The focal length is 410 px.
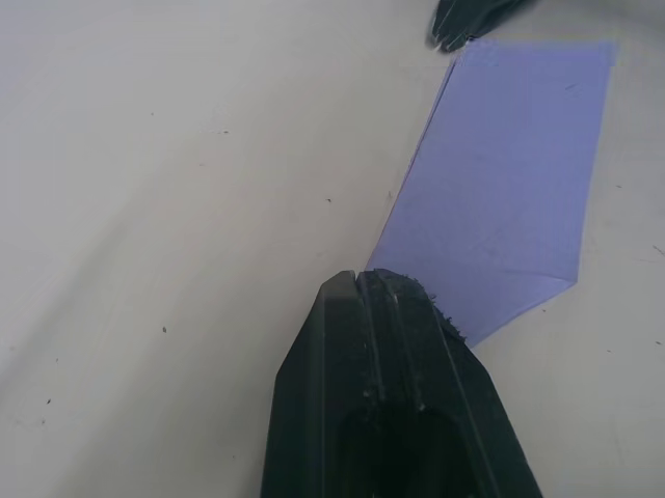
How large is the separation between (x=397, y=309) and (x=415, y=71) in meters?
0.122

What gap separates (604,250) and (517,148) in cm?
3.7

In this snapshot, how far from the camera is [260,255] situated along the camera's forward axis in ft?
0.412

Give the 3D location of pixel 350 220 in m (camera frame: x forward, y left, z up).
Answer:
(0.127, -0.005, 0.009)

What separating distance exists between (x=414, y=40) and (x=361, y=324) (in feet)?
0.474

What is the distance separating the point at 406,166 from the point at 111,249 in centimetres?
9.9

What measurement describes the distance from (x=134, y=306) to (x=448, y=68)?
0.453 feet

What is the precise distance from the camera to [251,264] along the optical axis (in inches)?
4.90

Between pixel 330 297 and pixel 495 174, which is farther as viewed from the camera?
pixel 495 174

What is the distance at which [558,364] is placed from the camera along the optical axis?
99 millimetres

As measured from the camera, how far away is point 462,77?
0.138 m

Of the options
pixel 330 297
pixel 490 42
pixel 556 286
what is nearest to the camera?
pixel 330 297

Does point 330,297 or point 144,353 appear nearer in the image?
point 330,297

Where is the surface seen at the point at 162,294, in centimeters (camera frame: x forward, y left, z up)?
(12.2, 5.1, -1.4)

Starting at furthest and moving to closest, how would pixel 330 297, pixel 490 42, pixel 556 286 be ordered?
pixel 490 42
pixel 556 286
pixel 330 297

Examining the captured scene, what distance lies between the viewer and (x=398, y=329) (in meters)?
0.065

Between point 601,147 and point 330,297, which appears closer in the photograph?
point 330,297

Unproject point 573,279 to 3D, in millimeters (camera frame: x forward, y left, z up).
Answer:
(105, -62, -8)

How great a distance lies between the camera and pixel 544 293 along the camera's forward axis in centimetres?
10.2

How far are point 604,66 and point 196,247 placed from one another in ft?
0.489

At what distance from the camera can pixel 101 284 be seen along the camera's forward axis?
0.411 ft

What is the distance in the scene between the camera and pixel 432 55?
0.163 metres

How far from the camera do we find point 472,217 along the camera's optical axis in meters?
0.109
